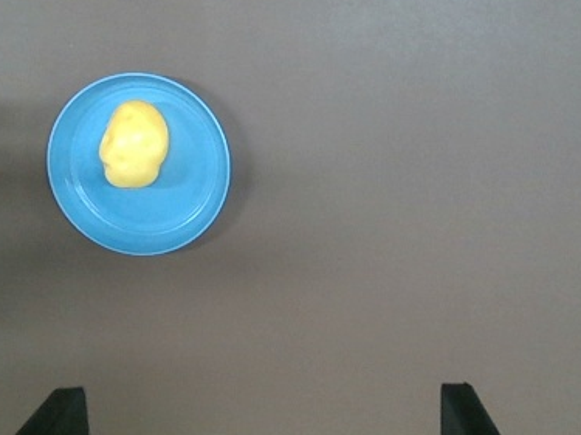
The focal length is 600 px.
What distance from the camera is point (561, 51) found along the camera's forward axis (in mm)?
613

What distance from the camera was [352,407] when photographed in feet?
2.354

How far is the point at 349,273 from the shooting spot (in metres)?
0.681

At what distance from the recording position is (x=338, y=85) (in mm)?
634

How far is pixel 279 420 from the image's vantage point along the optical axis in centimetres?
72.6

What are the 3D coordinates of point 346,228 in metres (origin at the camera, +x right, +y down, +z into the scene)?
(0.062, 0.011, 0.669)

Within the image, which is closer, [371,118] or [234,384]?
[371,118]

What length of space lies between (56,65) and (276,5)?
0.247m

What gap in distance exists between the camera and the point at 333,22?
2.029ft

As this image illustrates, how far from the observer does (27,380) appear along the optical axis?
73.1cm

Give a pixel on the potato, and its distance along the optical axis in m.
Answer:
(134,146), 0.611 m

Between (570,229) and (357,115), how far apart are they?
0.270m

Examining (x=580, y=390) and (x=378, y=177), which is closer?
(x=378, y=177)

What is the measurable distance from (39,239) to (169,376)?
0.719 ft

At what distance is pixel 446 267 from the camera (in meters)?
0.673

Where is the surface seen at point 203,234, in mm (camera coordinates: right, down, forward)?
(-97, 18, 679)

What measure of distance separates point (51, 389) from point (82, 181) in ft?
0.846

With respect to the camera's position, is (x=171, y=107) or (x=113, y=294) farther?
(x=113, y=294)
